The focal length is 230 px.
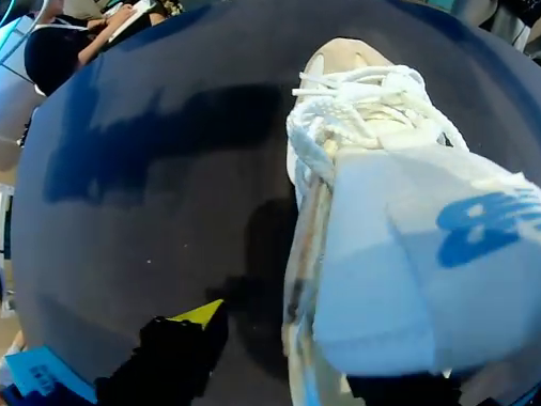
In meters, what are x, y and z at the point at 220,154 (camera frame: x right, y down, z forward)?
(-0.044, -0.044, 0.196)

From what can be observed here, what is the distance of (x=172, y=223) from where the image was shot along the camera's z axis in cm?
19.4

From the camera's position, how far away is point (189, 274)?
183 millimetres

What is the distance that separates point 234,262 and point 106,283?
0.17 metres

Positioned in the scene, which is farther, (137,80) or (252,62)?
(137,80)

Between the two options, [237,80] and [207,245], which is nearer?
[207,245]

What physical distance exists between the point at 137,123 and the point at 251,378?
30.0 centimetres

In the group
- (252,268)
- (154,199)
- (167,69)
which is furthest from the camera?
(167,69)

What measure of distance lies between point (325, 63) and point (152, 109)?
20.4cm

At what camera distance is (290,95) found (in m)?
0.19

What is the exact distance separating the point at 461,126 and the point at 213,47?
0.29 m

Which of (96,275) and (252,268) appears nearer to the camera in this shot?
(252,268)

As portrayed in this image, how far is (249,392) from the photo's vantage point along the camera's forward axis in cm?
15.4

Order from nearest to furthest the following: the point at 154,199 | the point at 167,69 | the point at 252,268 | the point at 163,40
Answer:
the point at 252,268 → the point at 154,199 → the point at 167,69 → the point at 163,40

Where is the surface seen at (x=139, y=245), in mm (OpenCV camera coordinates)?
(-133, 41, 198)

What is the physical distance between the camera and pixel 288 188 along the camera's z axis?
179mm

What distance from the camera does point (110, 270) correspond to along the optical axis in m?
0.20

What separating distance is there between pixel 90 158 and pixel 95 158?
16 millimetres

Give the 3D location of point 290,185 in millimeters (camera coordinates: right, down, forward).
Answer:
(16, -14, 180)

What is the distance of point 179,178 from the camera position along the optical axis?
0.20 metres

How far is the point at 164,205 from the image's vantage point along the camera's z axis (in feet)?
0.65

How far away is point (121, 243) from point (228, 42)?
26.4 cm

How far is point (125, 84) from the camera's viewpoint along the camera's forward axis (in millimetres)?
251
